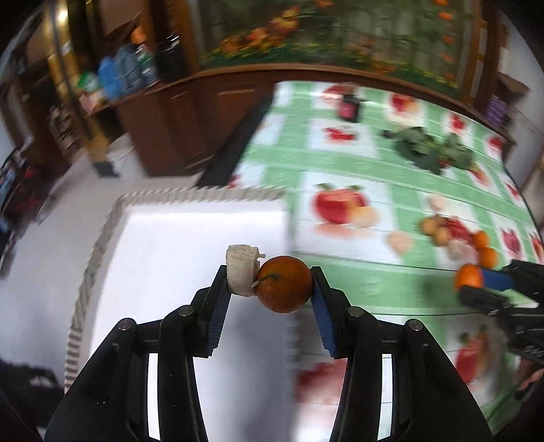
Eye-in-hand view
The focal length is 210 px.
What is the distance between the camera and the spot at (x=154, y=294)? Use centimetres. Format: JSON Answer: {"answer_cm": 18.2}
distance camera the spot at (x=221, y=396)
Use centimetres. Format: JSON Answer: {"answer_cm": 12.9}
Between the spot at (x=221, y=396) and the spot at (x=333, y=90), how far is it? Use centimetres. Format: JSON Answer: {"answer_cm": 62.0}
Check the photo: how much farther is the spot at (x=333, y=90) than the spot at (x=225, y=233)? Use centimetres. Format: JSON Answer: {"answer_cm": 22.0}
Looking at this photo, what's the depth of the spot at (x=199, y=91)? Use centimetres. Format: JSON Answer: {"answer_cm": 107.1}
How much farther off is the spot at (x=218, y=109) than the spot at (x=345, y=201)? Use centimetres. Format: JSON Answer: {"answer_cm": 91.8}
